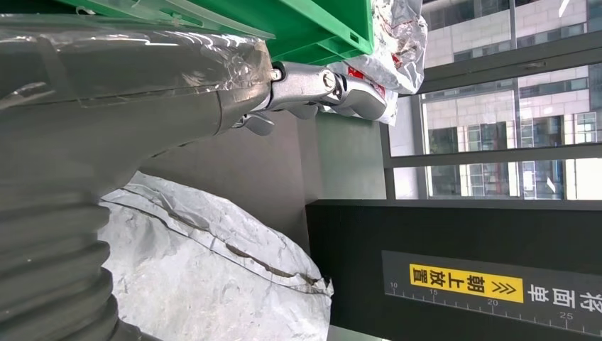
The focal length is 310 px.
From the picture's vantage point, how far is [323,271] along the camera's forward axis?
1.138 feet
